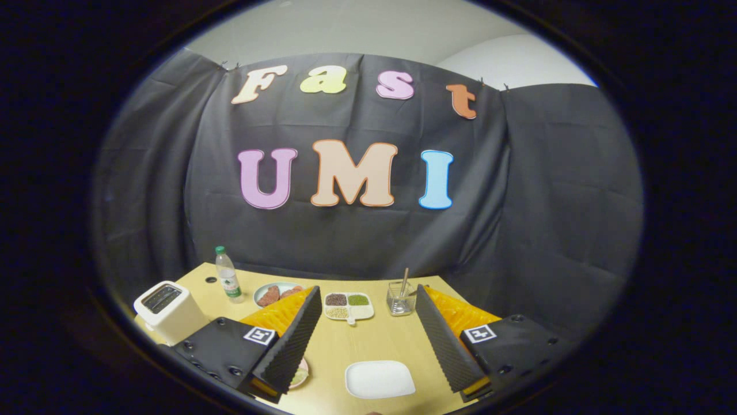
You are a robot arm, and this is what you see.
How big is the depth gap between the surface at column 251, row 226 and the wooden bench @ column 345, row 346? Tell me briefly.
by 16.4 inches

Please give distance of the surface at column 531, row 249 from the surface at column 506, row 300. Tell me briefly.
Around 14.8 inches.

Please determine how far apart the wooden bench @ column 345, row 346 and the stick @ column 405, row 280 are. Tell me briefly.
12.8 inches or so.

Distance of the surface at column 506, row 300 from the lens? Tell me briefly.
I'd say 30.9 inches.

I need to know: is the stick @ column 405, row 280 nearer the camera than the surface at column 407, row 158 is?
Yes

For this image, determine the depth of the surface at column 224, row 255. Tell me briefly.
Roughly 17.1 inches from the viewpoint.

